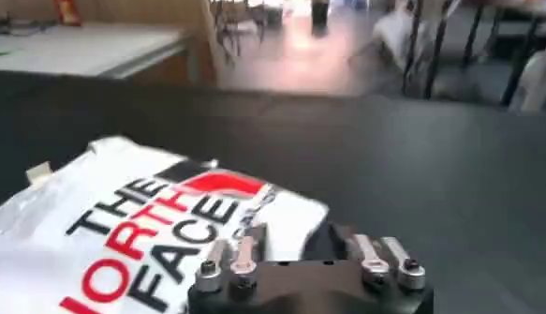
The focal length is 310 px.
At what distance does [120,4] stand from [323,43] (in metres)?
2.846

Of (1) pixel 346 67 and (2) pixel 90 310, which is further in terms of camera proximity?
(1) pixel 346 67

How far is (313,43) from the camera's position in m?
3.783

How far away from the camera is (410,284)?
120 mm

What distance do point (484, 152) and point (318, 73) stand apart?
2684 mm

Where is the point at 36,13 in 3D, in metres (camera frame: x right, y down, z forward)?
(-1.119, -0.679, 1.480)

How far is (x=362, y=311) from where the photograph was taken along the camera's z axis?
0.363 feet

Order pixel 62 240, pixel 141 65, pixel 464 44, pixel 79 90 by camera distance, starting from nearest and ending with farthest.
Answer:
1. pixel 62 240
2. pixel 79 90
3. pixel 141 65
4. pixel 464 44

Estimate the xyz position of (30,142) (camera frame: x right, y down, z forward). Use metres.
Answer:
(-0.354, -0.020, 0.456)

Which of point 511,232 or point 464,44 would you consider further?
point 464,44

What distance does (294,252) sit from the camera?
22.4cm

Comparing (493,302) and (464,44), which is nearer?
(493,302)

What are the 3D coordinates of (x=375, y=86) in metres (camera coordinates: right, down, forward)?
(0.853, -0.585, 2.512)

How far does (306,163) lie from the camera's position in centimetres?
35.4

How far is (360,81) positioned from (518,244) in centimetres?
260.1

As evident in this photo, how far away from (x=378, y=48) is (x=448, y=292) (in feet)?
11.896

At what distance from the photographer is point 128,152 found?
36.0 centimetres

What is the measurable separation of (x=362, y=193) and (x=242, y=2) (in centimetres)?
533.5

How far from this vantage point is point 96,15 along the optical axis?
4.598 feet

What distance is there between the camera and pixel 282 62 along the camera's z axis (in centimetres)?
328.8

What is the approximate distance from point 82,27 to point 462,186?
1.421m

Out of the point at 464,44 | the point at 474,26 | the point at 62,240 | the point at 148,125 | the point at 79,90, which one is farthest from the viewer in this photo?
the point at 464,44

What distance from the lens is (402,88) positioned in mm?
2419
